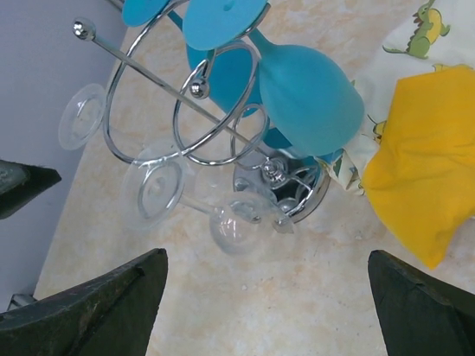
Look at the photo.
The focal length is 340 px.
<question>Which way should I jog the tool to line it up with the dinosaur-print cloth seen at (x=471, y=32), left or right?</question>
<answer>right</answer>
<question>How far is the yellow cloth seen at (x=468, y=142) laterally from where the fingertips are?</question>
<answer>20.0 centimetres to the right</answer>
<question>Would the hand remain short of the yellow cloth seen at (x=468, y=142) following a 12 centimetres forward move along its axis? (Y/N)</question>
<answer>Y</answer>
